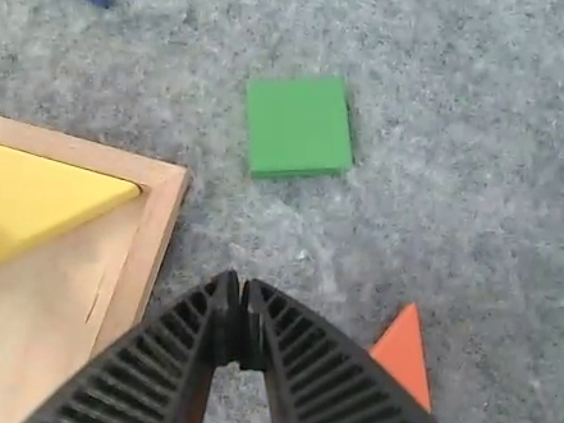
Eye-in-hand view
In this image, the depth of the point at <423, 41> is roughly 22.8 cm.
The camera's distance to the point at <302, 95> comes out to 20.8 cm.
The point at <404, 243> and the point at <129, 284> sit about 9.5 cm from each other.
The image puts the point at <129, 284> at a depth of 18.8 cm.
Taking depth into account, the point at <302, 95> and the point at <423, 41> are 5.8 cm apart.
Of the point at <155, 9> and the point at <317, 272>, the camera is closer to the point at <317, 272>.
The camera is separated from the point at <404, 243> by 20.3 cm.
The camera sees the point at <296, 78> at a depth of 22.1 cm.
